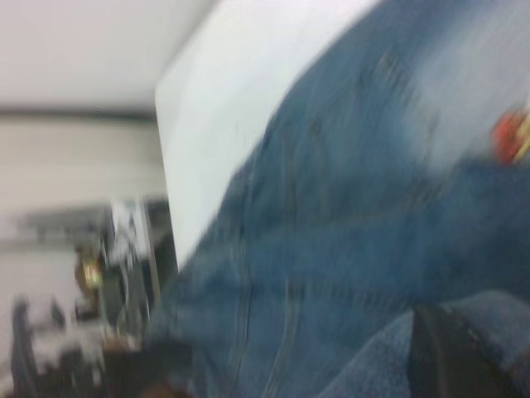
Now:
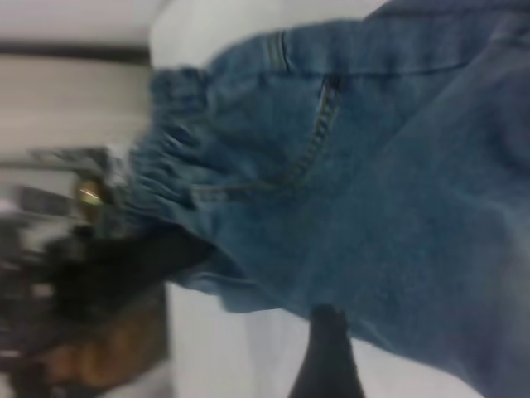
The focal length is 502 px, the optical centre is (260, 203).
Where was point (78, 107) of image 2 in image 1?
[96, 165]
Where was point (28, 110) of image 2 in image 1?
[56, 169]
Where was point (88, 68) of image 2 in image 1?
[103, 134]
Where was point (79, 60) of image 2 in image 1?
[95, 128]
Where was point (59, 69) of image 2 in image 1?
[79, 135]
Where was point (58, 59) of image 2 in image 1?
[78, 128]
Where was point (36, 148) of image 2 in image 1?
[63, 200]
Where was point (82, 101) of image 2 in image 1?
[99, 160]
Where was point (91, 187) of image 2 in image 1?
[92, 264]
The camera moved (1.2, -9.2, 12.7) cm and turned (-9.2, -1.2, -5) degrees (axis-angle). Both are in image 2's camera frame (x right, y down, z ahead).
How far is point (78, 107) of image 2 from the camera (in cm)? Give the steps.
In image 1: (96, 165)
Lens distortion: small
With the camera's turn undone = (96, 165) rotated by (9.2, 1.2, 5) degrees = (111, 69)
Shift in y = 69 - 107 = -38 px
Pixels from centre = 69 - 203 = -134 px
Depth = (focal length * move down - pixels from centre * move ahead) / shift = (502 * (-9.2) - (-134) * 12.7) / (-38) = (-4618.4 - (-1701.8)) / (-38) = -2916.6 / (-38) = 76.8 cm
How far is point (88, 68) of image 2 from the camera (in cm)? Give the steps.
In image 1: (103, 134)
Lens distortion: small
With the camera's turn undone = (103, 134) rotated by (9.2, 1.2, 5) degrees = (119, 36)
Shift in y = 36 - 68 = -32 px
Pixels from centre = 36 - 203 = -167 px
Depth = (focal length * move down - pixels from centre * move ahead) / shift = (502 * (-9.2) - (-167) * 12.7) / (-32) = (-4618.4 - (-2120.9)) / (-32) = -2497.5 / (-32) = 78.0 cm
